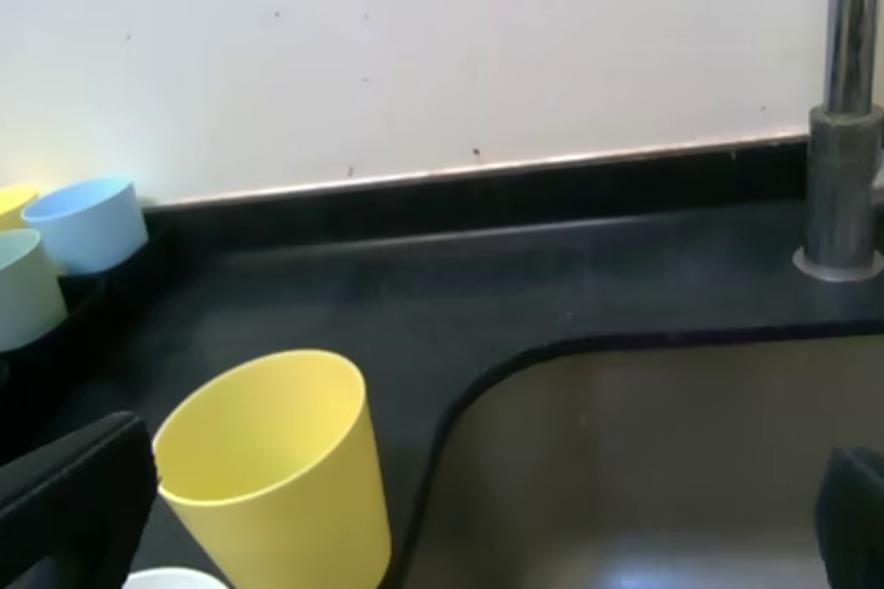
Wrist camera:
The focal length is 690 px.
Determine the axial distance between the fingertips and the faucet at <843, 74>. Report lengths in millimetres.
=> approx. 281 millimetres
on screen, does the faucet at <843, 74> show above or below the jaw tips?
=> above
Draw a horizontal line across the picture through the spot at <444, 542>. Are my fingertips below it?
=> no
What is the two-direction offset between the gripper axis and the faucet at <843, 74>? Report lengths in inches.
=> 7.1 inches to the right and 1.0 inches down
